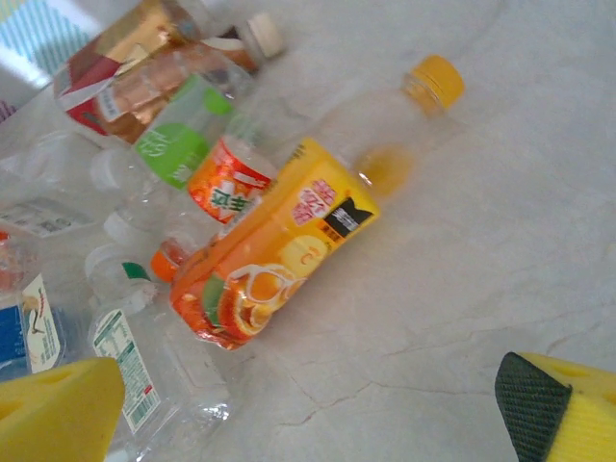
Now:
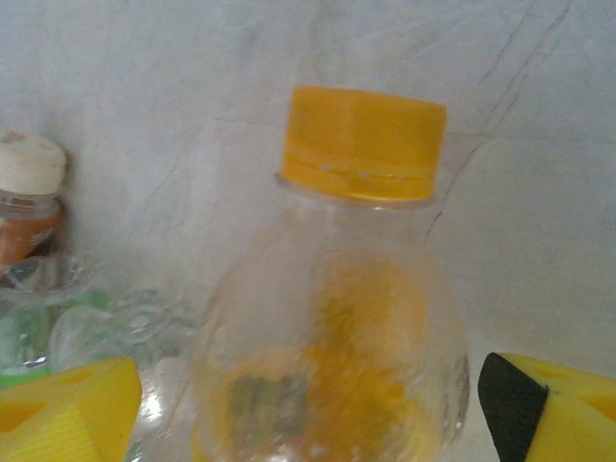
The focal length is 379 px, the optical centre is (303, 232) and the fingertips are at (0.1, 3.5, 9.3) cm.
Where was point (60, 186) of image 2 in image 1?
[268, 57]
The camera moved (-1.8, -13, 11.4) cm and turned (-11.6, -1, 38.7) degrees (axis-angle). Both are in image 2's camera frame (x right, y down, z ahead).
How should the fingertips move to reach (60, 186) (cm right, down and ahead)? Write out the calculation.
In image 1: (268, 57)
Lens distortion: small
Without the rotation = (268, 57) rotated by (11.6, 1, -38.7) degrees = (132, 28)
Parallax in y = 28 − 186 = -158 px
Pixels from centre = 28 − 232 = -204 px
Depth = (focal length × move down − pixels from centre × move ahead) / parallax = (379 × (-13) − (-204) × 11.4) / (-158) = (-4927 − (-2325.6)) / (-158) = -2601.4 / (-158) = 16.5 cm
Right of the camera = (x − centre x) × depth / focal length = (60 − 303) × 16.5 / 379 = -10.6 cm
Down from the camera = (y − centre y) × depth / focal length = (186 − 232) × 16.5 / 379 = -2.0 cm
From the fingertips = (right, down, depth) − fingertips = (-10.6, -2.0, 16.5) − (0.1, 3.5, 9.3) = (-10.7, -5.5, 7.2) cm
Would the fingertips close on that exact spot? no
